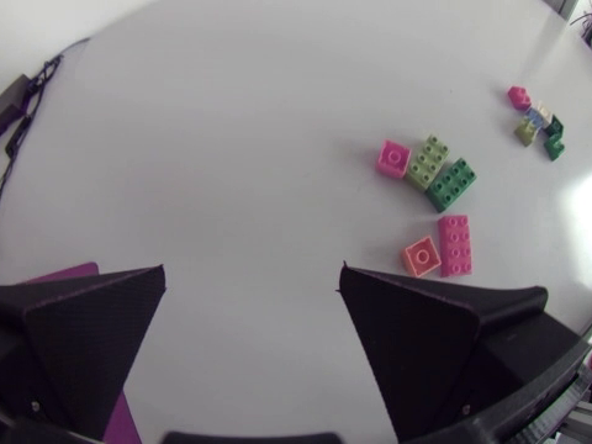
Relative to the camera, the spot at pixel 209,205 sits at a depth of 30.8 centimeters.
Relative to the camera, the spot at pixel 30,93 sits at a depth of 40.0 centimeters.
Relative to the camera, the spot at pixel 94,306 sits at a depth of 5.8 centimeters.
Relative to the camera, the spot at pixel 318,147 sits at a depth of 31.4 centimeters.
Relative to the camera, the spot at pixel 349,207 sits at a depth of 29.6 centimeters.
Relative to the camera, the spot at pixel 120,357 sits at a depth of 7.0 centimeters.
